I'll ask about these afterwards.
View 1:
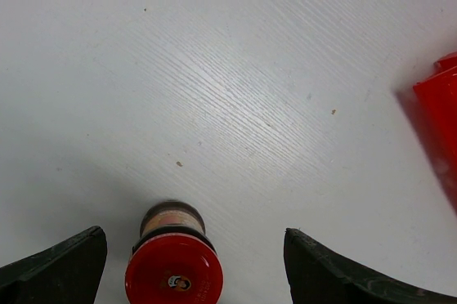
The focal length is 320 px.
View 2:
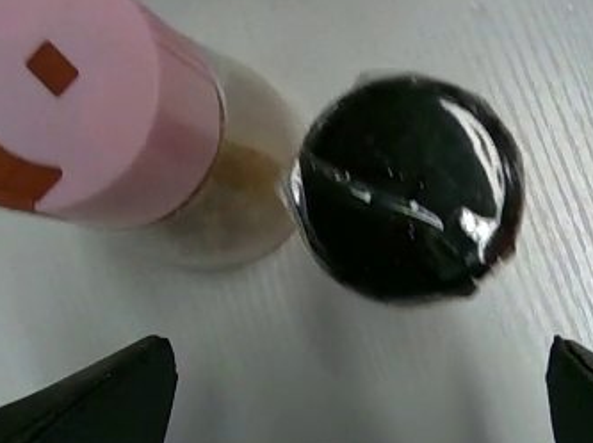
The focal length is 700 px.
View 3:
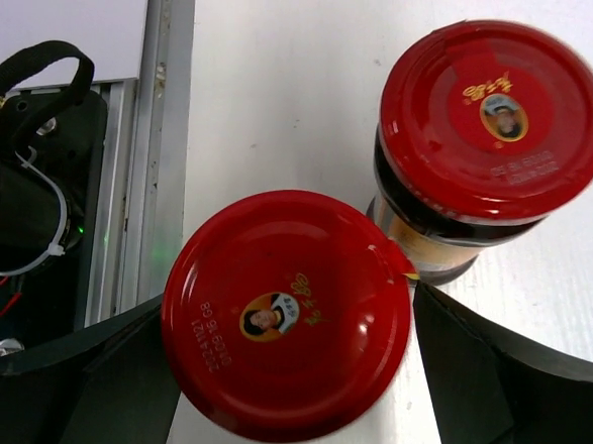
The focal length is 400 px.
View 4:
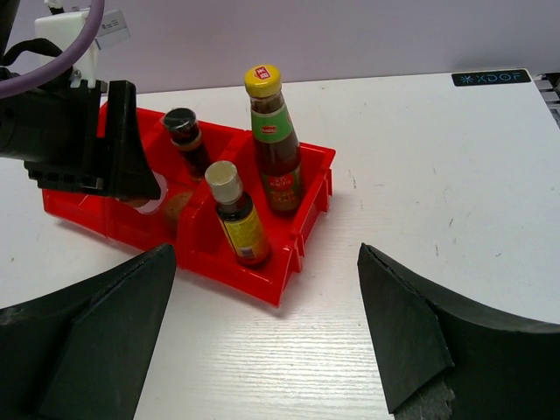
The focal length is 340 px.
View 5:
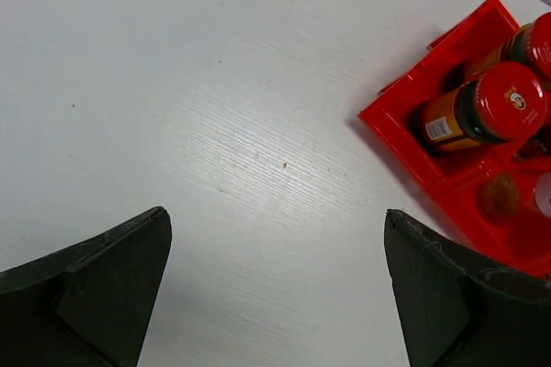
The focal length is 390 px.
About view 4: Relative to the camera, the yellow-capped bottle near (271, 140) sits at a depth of 0.338m.
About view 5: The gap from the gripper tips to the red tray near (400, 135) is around 0.276m.
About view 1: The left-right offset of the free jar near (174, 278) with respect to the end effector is 0.015m left.
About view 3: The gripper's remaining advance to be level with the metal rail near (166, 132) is 0.166m.
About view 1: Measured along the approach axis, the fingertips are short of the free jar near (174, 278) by 0.013m.
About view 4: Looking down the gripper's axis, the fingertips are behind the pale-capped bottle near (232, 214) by 0.123m.
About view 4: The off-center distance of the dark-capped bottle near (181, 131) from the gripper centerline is 0.114m left.
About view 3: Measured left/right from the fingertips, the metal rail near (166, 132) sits 0.109m left.
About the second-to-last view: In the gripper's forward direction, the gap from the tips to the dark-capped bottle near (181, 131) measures 0.255m.
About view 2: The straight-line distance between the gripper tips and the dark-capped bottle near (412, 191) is 0.045m.
